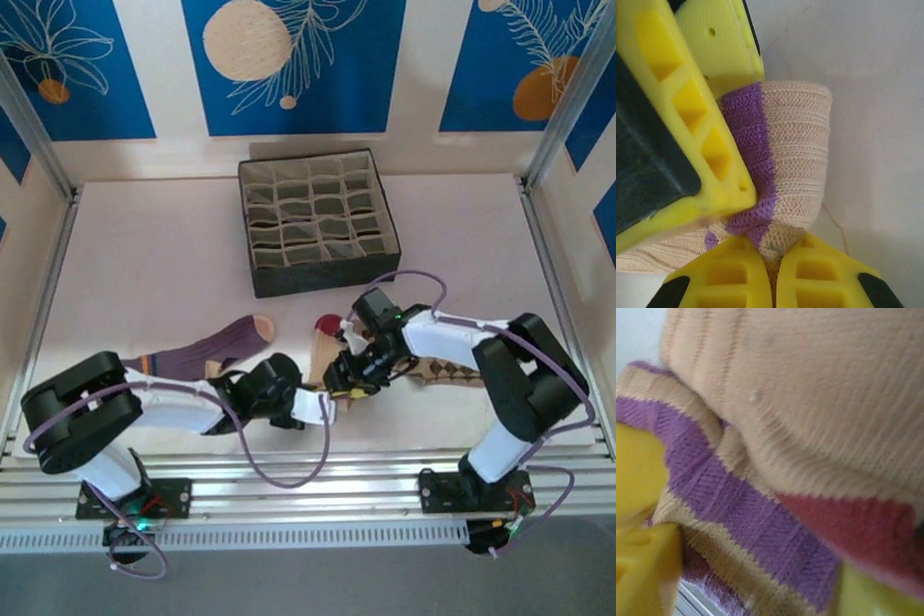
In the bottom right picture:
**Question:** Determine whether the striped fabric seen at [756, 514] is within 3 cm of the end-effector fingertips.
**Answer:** yes

